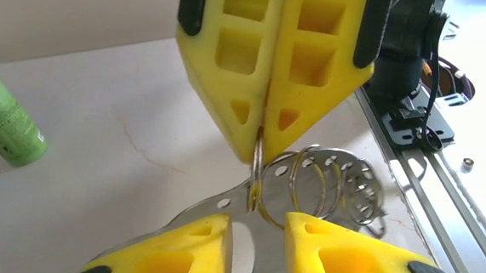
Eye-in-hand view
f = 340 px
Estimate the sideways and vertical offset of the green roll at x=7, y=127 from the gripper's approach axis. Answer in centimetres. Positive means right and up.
-28.5, -11.5

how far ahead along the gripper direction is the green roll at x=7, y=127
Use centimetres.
26.1

